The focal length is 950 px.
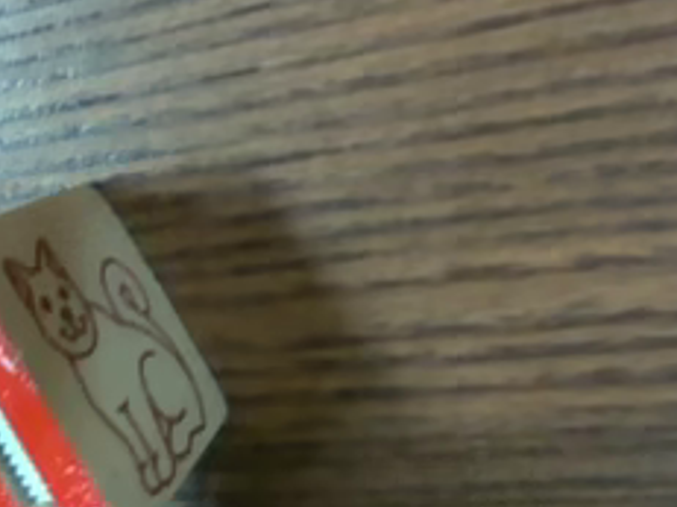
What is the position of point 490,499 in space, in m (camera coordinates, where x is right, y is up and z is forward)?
(0.015, -0.024, 0.099)

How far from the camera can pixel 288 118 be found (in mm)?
94

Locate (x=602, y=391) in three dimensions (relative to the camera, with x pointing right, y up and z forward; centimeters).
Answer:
(2.4, -1.3, 9.5)

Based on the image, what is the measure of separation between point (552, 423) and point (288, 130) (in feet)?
0.124

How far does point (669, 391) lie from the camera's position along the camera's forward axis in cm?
9.4

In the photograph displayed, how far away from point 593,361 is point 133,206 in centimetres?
4.7

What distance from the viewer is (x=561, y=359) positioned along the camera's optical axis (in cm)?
9.5

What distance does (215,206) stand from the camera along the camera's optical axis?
9.7cm

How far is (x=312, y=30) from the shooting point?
9.1 cm

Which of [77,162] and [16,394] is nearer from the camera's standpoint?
[16,394]

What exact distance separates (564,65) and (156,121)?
39mm

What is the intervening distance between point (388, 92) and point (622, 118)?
2.1 cm

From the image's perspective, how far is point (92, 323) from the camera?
0.084 m

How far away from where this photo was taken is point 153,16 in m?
0.093

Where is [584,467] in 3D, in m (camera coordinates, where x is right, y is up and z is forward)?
(0.023, -0.020, 0.097)

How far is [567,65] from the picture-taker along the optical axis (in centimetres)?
8.9

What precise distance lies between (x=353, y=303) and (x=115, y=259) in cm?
2.4

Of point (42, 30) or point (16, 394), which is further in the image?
point (42, 30)

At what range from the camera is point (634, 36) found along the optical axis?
88 mm

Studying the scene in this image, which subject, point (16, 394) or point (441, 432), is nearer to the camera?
point (16, 394)
